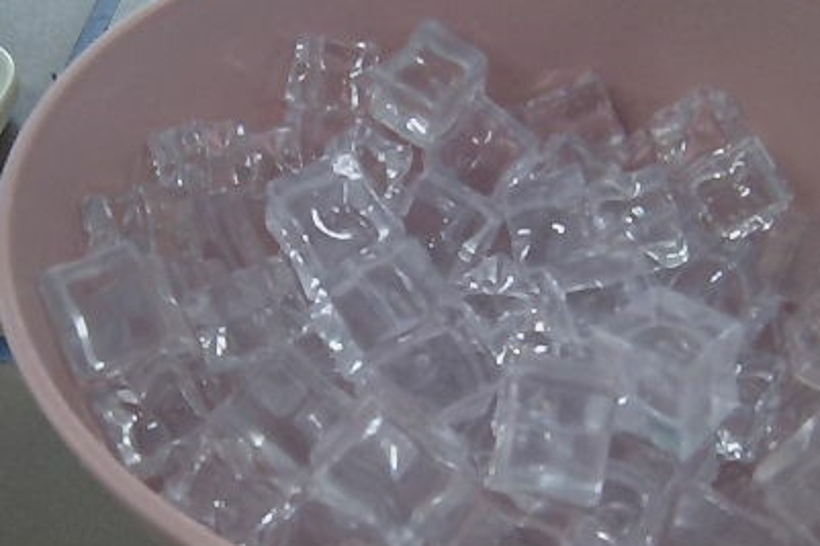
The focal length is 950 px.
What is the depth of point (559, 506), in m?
0.17
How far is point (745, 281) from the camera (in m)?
0.22
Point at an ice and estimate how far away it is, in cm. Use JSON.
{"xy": [428, 80], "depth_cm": 25.1}
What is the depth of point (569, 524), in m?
0.17
